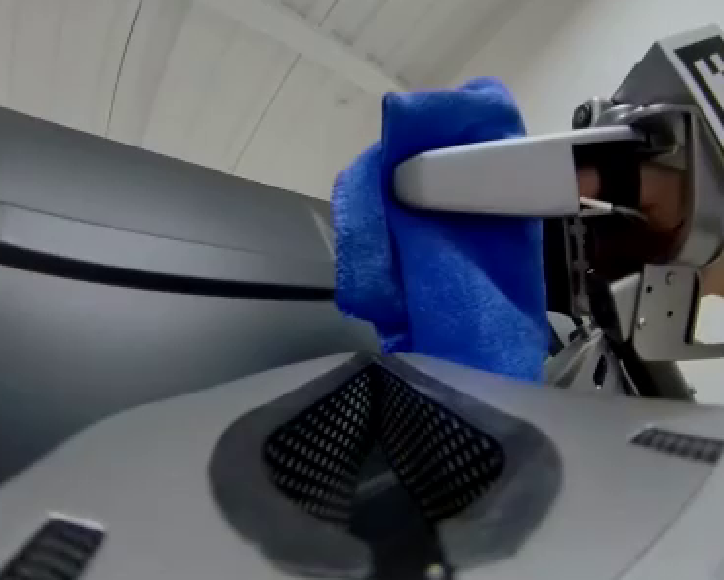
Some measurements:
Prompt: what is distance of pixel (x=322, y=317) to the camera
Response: approx. 7.5 inches

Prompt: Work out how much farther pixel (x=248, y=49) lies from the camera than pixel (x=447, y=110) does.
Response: approx. 32.7 inches

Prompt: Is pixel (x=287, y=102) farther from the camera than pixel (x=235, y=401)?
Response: yes

